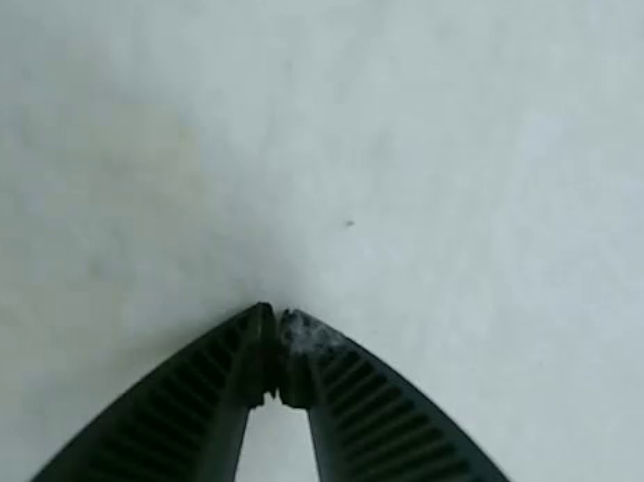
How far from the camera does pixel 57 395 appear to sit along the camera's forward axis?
13.4 cm

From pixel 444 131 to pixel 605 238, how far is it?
0.051m

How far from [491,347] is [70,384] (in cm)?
9.9

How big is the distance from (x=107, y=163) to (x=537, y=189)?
0.315ft

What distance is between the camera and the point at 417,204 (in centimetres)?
14.2

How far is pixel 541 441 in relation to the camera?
0.552ft

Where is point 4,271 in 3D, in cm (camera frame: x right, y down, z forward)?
(-6.3, 0.6, 12.6)

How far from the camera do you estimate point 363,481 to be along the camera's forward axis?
0.292ft

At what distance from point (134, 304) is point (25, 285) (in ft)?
0.070

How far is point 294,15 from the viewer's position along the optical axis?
127mm

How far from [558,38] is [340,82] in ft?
0.165

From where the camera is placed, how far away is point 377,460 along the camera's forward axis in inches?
3.63

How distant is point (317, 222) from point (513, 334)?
0.194 feet

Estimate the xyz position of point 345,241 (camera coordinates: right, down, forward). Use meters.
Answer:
(0.005, 0.000, 0.141)

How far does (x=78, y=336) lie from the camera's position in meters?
0.132

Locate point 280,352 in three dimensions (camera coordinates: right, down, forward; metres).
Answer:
(-0.008, 0.022, 0.124)

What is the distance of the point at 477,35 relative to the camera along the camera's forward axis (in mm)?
136

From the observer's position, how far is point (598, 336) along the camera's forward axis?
16.3 centimetres
